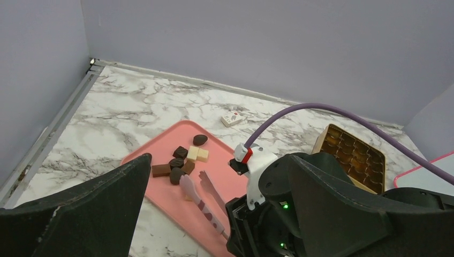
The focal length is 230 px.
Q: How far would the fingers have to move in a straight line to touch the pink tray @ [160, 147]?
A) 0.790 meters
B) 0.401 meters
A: B)
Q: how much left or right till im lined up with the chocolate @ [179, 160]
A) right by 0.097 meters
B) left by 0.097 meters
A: B)
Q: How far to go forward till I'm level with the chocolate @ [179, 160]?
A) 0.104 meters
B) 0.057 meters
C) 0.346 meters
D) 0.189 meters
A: D)
